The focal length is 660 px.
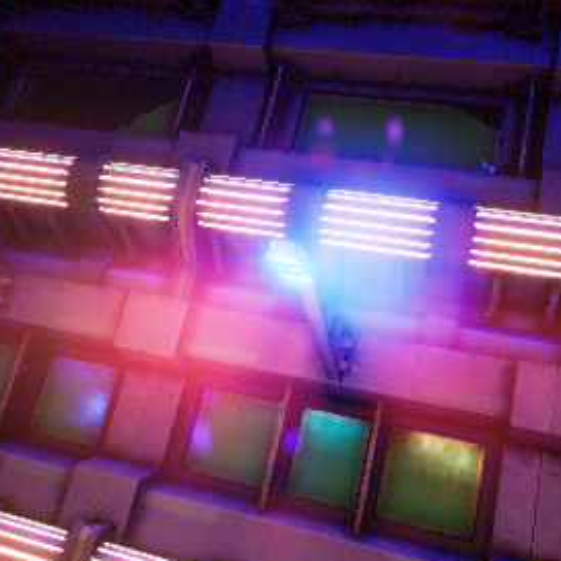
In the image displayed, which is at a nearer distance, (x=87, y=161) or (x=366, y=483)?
(x=366, y=483)

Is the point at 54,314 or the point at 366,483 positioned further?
the point at 54,314

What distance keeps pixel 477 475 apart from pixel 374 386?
5.50 ft

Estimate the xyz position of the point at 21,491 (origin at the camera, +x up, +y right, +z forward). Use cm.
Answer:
(-265, -323, 856)

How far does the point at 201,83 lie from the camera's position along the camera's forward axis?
411 inches

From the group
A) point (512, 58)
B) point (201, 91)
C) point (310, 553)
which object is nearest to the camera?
point (310, 553)

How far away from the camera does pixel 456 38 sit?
9.07 m

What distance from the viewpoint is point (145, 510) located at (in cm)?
811

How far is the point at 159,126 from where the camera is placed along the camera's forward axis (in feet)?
35.0

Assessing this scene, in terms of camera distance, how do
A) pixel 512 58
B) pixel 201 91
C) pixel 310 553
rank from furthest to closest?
1. pixel 201 91
2. pixel 512 58
3. pixel 310 553

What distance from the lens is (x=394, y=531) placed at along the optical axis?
785 cm

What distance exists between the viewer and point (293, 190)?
823 centimetres

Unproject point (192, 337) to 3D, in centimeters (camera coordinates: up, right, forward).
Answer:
(-72, -111, 865)

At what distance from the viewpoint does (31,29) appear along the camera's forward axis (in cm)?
1101

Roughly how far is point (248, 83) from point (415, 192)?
338 cm

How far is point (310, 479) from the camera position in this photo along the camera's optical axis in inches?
332

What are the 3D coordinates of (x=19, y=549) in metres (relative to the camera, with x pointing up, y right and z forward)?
(-3.05, -2.94, 7.76)

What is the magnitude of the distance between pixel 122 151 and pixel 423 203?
4584 mm

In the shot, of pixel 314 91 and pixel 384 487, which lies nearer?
pixel 384 487

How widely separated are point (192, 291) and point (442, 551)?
14.6ft

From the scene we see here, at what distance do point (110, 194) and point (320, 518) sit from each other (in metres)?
5.00

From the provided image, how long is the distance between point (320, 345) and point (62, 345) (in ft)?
14.2

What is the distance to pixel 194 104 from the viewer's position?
33.9 ft
